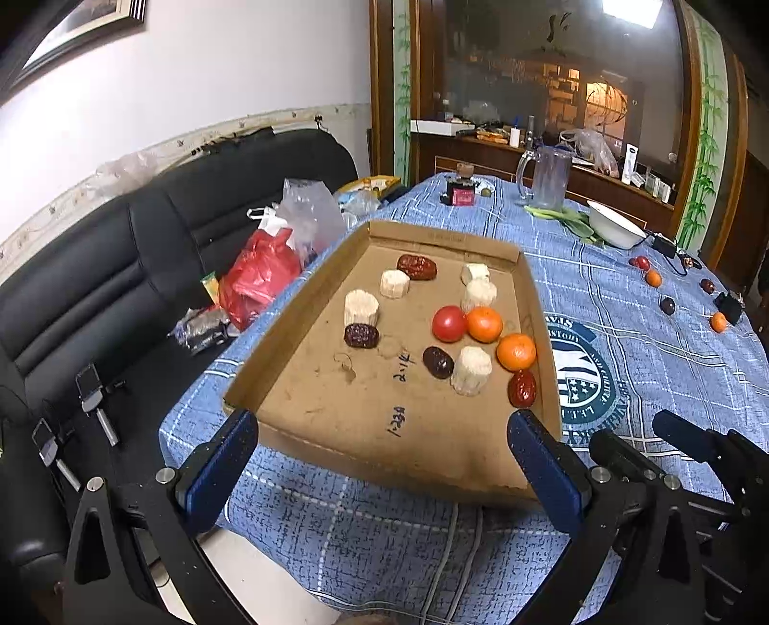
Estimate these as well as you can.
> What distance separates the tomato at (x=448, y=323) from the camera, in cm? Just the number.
23.7
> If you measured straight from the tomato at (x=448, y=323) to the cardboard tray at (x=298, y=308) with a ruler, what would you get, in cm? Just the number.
12.4
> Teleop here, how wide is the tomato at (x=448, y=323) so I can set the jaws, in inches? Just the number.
1.1
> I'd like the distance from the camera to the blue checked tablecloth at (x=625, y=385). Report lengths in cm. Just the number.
21.3
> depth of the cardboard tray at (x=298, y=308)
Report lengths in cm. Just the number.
23.7
